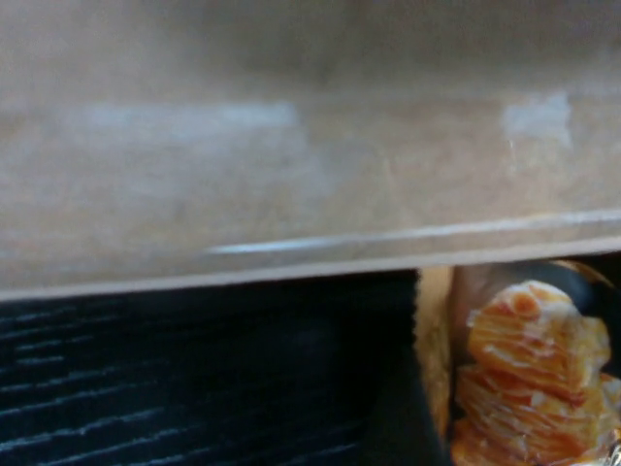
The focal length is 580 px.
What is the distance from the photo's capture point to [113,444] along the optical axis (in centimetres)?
11.4

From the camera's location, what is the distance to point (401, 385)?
0.303 feet

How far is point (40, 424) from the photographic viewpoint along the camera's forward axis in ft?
0.369

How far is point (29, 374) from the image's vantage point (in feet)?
0.375

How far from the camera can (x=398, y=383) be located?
0.093 m

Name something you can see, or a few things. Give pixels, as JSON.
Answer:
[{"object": "packet", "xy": [529, 374]}]

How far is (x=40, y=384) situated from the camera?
4.50 inches

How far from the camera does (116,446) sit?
0.114 m

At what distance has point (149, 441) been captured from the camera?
0.116m

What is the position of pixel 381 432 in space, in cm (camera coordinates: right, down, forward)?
(1.0, 2.6, 7.9)
